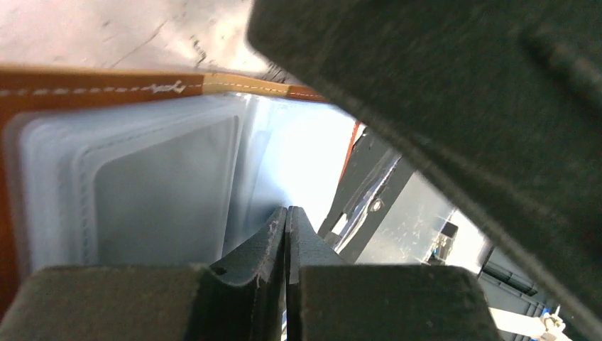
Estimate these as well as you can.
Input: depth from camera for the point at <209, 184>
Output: 10.4 cm.
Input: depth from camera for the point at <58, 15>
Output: 6.3 cm.
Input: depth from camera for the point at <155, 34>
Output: 7.9 cm.
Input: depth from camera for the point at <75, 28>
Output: 6.6 cm.
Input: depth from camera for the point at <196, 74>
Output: 9.2 cm.
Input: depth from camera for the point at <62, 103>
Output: 6.9 cm.
